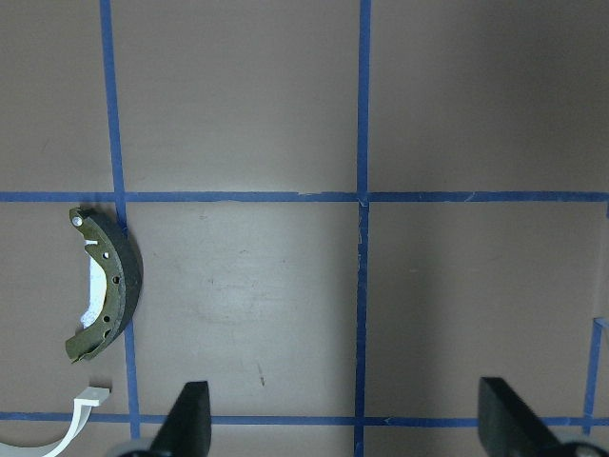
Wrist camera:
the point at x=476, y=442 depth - 47.1 cm.
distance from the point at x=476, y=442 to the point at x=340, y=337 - 18.8 cm.
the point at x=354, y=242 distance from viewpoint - 43.8 cm.
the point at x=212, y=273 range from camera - 44.6 cm.
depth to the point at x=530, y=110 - 41.4 cm.
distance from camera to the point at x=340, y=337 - 45.5 cm.
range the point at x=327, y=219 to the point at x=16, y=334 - 34.7 cm.
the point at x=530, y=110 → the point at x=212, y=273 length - 34.4 cm.
